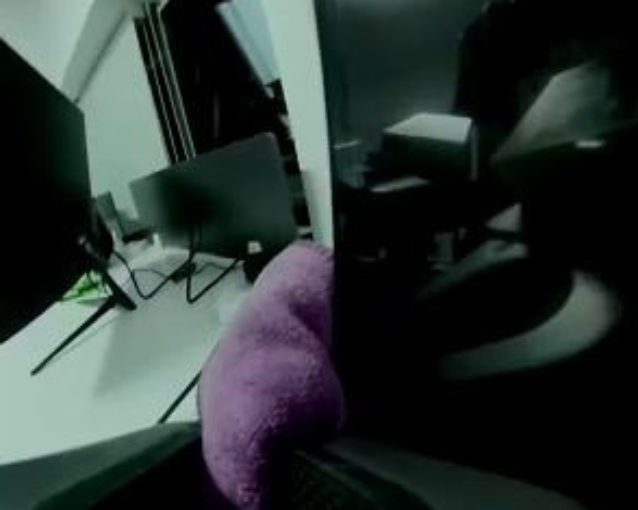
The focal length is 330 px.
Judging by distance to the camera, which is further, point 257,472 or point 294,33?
point 294,33

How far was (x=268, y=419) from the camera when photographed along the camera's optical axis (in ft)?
0.271

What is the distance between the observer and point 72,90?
1757 millimetres

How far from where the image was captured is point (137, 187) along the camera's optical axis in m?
1.034

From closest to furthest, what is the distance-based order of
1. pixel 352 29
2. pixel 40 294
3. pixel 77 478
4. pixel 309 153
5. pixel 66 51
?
pixel 77 478 < pixel 352 29 < pixel 40 294 < pixel 309 153 < pixel 66 51

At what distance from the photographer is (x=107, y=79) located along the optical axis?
1.473m

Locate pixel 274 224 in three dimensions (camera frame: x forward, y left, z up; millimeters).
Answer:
(617, 82, 58)

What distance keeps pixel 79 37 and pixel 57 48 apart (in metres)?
0.640

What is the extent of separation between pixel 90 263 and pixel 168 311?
186 mm

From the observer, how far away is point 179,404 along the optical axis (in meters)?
0.302

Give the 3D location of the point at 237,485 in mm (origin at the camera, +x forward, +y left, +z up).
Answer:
(80, 20, -65)

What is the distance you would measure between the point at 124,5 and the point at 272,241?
1390 millimetres

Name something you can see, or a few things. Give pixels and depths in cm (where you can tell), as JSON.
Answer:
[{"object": "glossy monitor screen", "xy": [565, 113]}, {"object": "cloth", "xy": [270, 376], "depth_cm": 9.0}]

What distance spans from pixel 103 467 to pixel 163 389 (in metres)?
0.330

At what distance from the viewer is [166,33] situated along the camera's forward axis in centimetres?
108.2

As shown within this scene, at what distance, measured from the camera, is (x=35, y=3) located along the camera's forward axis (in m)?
1.600

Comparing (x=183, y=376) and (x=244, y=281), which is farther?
(x=244, y=281)

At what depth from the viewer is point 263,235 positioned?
2.140 ft
